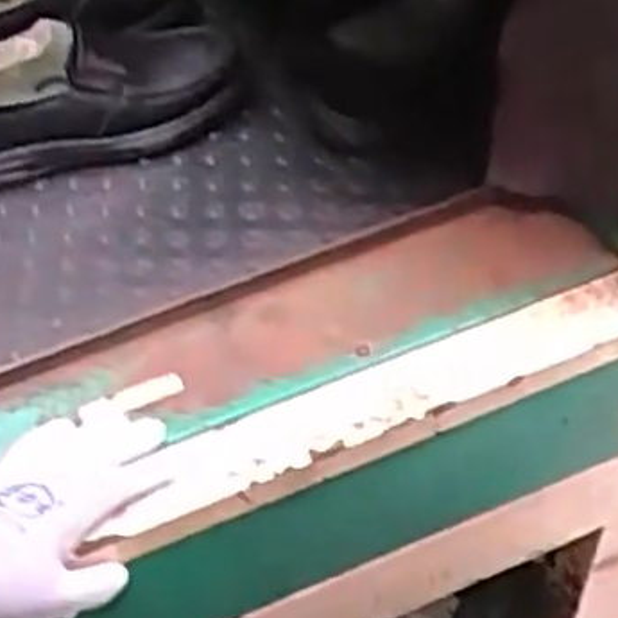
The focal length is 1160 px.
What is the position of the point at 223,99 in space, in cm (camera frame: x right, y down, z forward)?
(-7.3, -17.5, 98.9)

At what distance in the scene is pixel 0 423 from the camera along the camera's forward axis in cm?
76.0

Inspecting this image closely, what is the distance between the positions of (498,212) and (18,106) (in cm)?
40.9

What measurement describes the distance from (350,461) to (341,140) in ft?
1.115

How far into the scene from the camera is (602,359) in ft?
2.627

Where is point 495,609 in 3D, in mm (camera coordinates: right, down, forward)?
(230, 371, 1424)

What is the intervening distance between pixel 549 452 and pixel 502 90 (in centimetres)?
27.7

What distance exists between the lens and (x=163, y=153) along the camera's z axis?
99.3 cm

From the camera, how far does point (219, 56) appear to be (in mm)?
1051

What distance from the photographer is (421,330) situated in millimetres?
794

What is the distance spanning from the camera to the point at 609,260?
833mm

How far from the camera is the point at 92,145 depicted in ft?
3.213

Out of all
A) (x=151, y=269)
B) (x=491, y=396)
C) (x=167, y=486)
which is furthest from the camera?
(x=151, y=269)

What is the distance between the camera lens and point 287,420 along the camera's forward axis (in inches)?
29.45

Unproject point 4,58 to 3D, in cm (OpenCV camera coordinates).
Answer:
(-25.2, -20.7, 96.0)

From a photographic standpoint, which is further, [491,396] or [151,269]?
[151,269]

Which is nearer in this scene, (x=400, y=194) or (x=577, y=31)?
(x=577, y=31)

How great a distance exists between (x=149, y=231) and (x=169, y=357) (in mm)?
183

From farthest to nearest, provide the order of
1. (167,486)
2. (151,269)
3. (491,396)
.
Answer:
(151,269), (491,396), (167,486)

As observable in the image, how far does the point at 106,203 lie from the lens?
38.85 inches

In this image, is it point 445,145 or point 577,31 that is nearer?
point 577,31

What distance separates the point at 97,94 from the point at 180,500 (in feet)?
1.390

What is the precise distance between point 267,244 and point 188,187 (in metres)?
0.101
